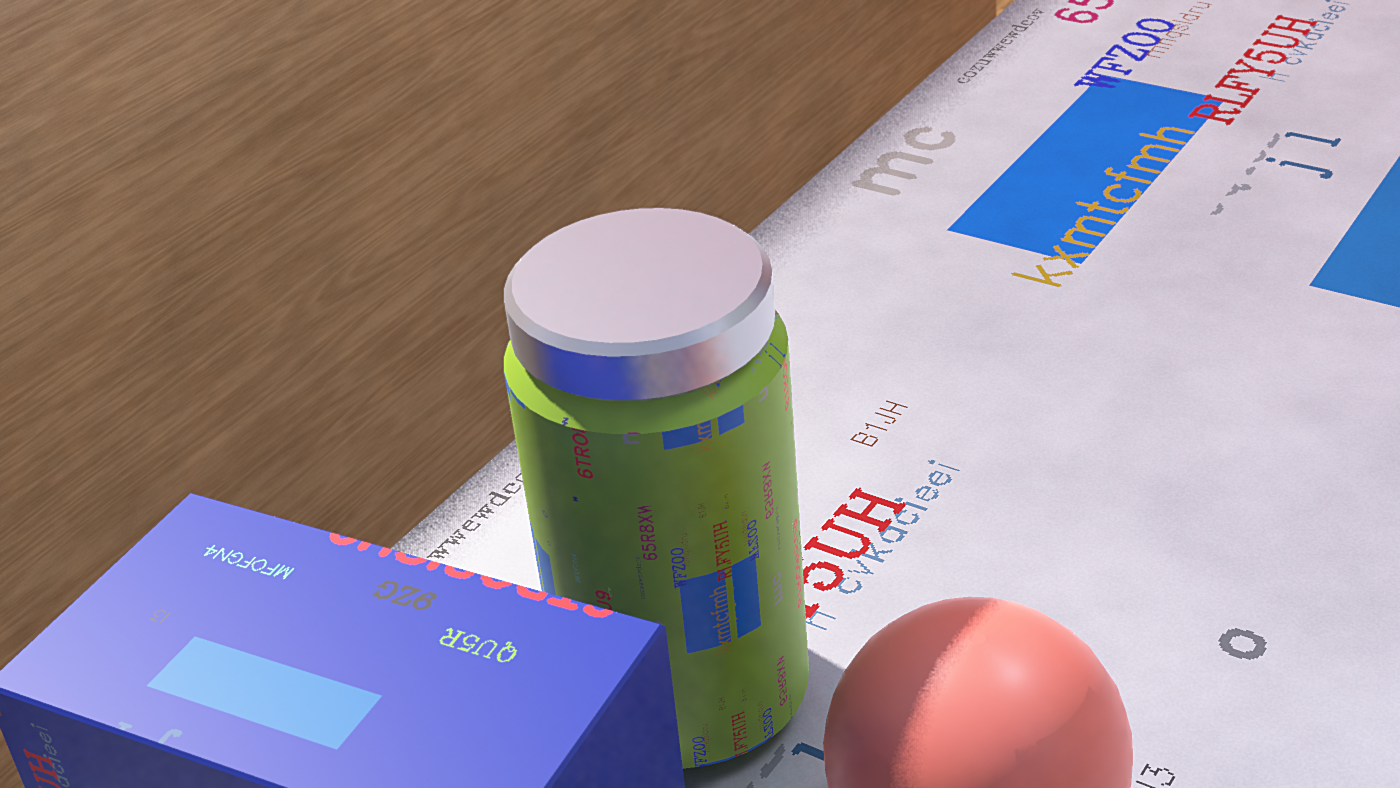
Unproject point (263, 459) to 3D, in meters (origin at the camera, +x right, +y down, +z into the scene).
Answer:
(-0.189, 0.028, 0.820)

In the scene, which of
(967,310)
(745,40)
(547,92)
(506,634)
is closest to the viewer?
(506,634)

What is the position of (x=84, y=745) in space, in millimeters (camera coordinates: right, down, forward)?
(-122, 70, 376)

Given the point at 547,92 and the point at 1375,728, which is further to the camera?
the point at 547,92

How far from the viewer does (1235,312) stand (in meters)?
0.600

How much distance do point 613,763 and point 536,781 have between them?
0.087 ft

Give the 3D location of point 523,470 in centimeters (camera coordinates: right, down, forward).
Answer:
(-4.0, 1.7, 42.6)

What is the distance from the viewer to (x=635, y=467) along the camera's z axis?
0.400 metres

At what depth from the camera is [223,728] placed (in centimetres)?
36.5

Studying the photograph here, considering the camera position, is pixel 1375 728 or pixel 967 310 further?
pixel 967 310

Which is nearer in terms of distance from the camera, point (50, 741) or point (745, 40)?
point (50, 741)

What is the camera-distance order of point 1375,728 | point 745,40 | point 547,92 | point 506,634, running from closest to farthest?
point 506,634 → point 1375,728 → point 547,92 → point 745,40

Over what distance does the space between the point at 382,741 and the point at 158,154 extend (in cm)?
42.3

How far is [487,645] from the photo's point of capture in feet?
1.240

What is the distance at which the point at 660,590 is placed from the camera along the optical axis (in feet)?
1.376

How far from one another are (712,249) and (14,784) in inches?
18.54

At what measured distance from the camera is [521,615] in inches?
15.14

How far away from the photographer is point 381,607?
39.0cm

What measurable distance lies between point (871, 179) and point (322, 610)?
351mm

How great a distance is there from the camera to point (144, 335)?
742 mm

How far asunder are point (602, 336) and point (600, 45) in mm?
582

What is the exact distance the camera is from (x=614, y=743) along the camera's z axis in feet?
1.210

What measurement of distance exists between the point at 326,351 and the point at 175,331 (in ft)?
0.300
